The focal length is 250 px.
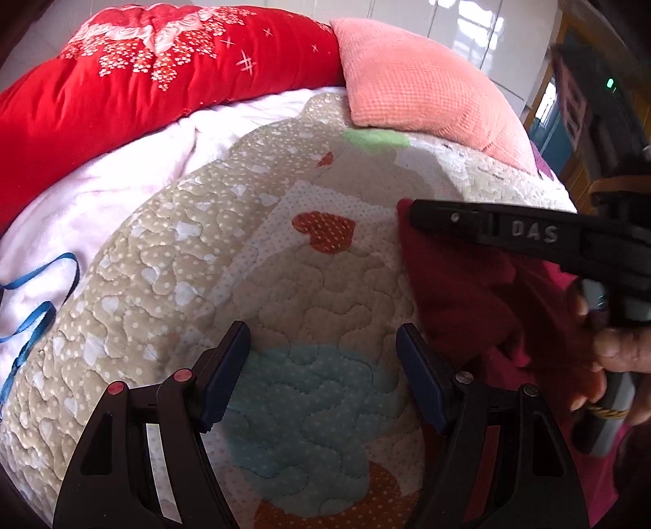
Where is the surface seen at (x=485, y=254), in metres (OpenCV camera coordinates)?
(0.101, -0.007, 0.133)

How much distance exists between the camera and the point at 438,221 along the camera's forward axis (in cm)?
14.6

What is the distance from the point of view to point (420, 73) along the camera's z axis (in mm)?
251

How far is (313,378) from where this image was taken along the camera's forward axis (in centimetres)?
11.3

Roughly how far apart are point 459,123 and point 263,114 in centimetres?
30.3

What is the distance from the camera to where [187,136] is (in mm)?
243

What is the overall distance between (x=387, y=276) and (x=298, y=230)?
0.067m

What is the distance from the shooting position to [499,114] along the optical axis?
0.926 feet

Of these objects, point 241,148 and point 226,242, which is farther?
point 241,148

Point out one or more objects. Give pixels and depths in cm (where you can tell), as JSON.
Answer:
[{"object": "cloth", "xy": [460, 293]}, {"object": "red heart", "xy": [324, 231], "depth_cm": 17.5}, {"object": "white sheet", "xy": [81, 216]}, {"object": "blue strap", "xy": [45, 307]}, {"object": "quilt", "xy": [212, 261], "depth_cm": 14.2}]

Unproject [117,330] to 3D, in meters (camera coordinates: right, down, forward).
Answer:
(-0.110, 0.034, 0.098)

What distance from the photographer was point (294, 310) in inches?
5.27

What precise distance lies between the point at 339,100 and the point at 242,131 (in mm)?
195

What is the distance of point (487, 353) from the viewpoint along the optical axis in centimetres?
10.0

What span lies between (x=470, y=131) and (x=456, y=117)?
4.3cm

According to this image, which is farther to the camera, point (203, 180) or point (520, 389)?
point (203, 180)

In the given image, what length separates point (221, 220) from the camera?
0.163m
